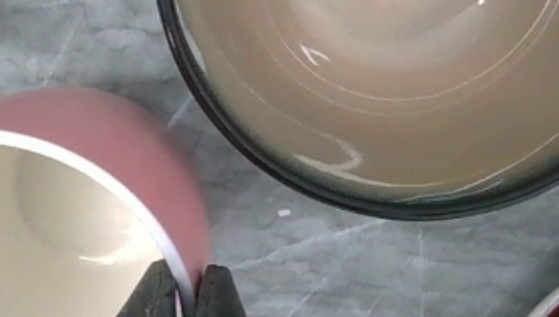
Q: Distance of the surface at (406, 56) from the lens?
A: 8.3 inches.
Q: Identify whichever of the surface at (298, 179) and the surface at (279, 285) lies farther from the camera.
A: The surface at (279, 285).
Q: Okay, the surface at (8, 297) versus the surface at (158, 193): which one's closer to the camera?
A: The surface at (158, 193).
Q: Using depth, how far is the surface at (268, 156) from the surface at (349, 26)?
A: 2.6 inches.
